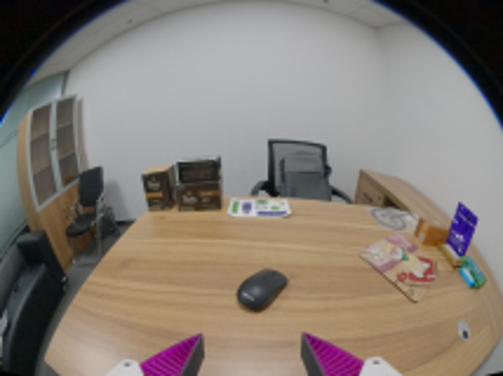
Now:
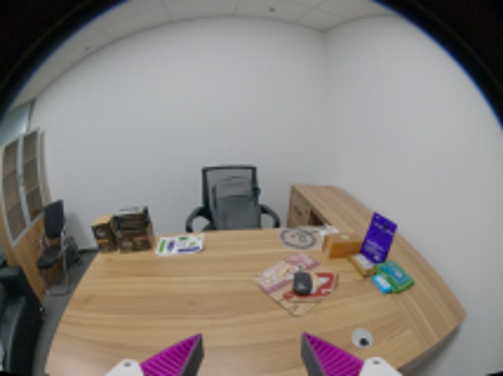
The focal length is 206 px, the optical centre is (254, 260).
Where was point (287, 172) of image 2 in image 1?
[352, 158]
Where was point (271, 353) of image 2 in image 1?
[400, 347]
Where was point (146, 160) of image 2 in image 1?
[202, 130]
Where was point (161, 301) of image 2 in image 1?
[244, 271]
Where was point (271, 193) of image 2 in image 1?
[335, 178]
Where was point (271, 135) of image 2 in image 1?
[337, 117]
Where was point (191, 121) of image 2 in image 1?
[254, 93]
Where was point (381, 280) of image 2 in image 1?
[467, 273]
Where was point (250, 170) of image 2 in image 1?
[320, 148]
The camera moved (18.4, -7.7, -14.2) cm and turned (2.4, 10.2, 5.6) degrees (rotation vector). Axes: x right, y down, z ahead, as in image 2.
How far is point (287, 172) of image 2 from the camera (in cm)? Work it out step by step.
Match in image 1: (352, 158)
Lens distortion: too large to triangulate
Depth ≈ 182.2 cm
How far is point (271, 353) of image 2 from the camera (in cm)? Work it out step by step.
Match in image 1: (400, 347)
Lens distortion: too large to triangulate
Depth ≈ 45.2 cm
